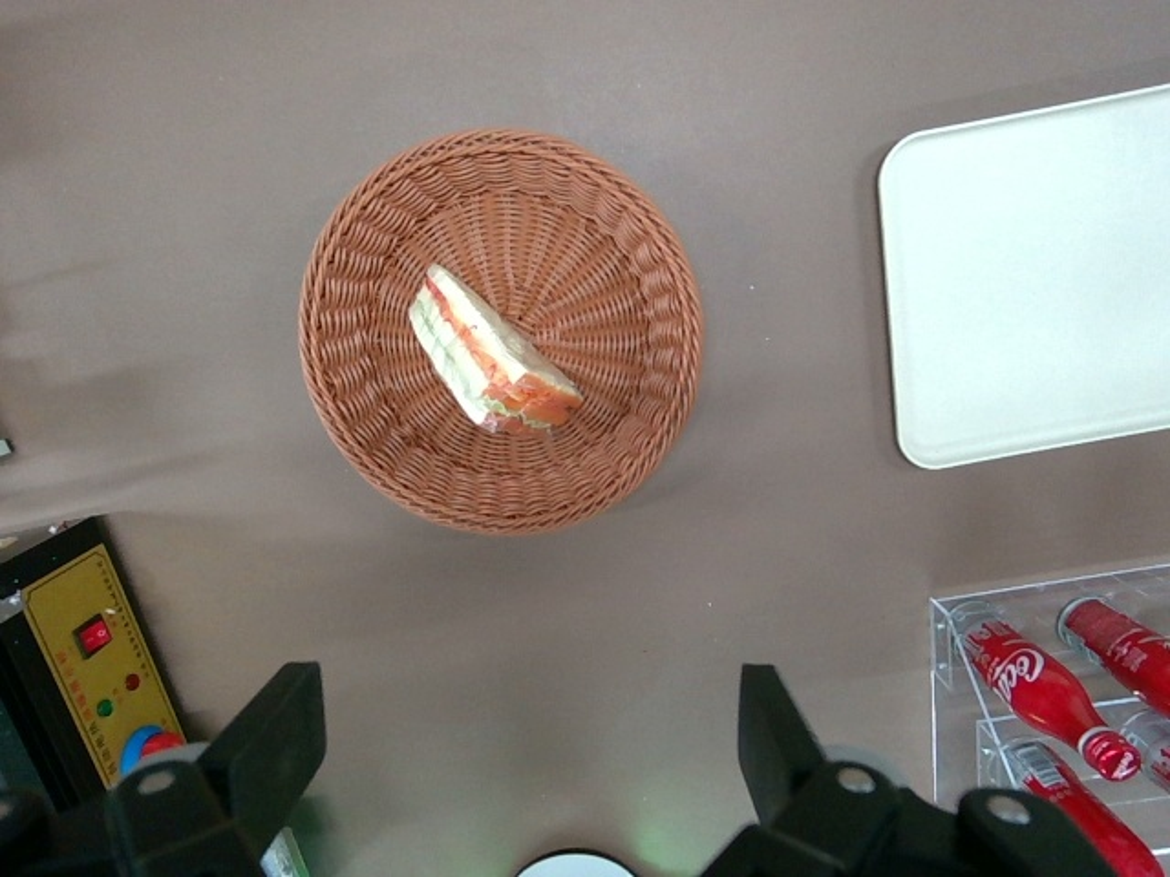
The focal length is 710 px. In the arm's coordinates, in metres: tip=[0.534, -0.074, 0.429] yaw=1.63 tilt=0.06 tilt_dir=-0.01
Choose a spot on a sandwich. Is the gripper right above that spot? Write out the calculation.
Sandwich: pixel (505, 384)
Going straight down, the gripper lands at: (572, 404)
Error right in the picture ≈ -0.041 m
Error up in the picture ≈ 0.026 m
Picture right, in the arm's axes = (cos(yaw), sin(yaw)) = (cos(1.63), sin(1.63)) = (-0.059, 0.998)
Picture up, in the arm's axes = (-sin(yaw), cos(yaw)) = (-0.998, -0.059)
Move = error right × picture right + error up × picture up = -0.041 × (-0.059, 0.998) + 0.026 × (-0.998, -0.059) = (-0.024, -0.042) m
Goal = tip + move = (0.534, -0.074) + (-0.024, -0.042) = (0.510, -0.116) m
Length of the move = √((-0.024)² + (-0.042)²) = 0.048 m
Lined up (within 0.02 m)? 0.048 ≥ 0.02, so no
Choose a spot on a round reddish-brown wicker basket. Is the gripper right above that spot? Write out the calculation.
Round reddish-brown wicker basket: pixel (531, 218)
Going straight down, the gripper lands at: (572, 404)
Error right in the picture ≈ -0.030 m
Error up in the picture ≈ 0.137 m
Picture right, in the arm's axes = (cos(yaw), sin(yaw)) = (cos(1.63), sin(1.63)) = (-0.059, 0.998)
Picture up, in the arm's axes = (-sin(yaw), cos(yaw)) = (-0.998, -0.059)
Move = error right × picture right + error up × picture up = -0.030 × (-0.059, 0.998) + 0.137 × (-0.998, -0.059) = (-0.135, -0.038) m
Goal = tip + move = (0.534, -0.074) + (-0.135, -0.038) = (0.399, -0.112) m
Length of the move = √((-0.135)² + (-0.038)²) = 0.140 m
Lined up (within 0.02 m)? 0.140 ≥ 0.02, so no
